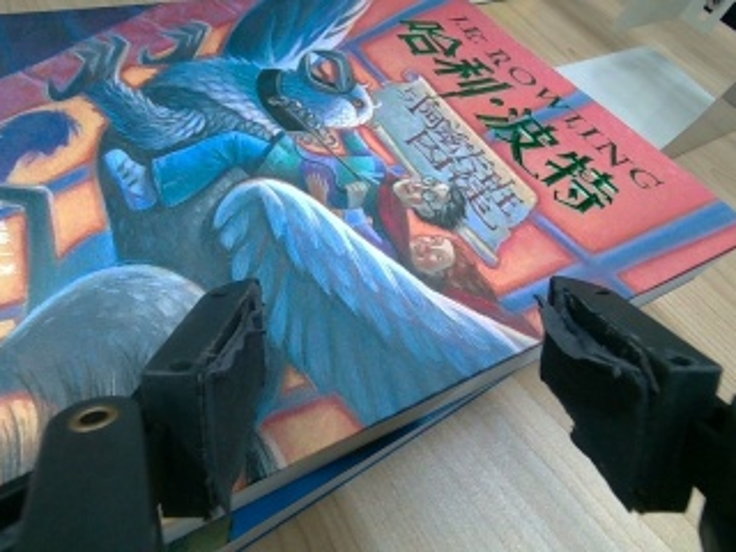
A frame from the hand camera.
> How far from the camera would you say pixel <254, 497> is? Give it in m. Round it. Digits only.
0.10
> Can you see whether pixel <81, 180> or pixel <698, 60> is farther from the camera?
pixel <698, 60>
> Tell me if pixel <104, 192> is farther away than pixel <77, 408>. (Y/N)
Y
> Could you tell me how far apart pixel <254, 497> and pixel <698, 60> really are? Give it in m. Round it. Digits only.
0.41
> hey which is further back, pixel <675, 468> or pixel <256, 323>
pixel <256, 323>
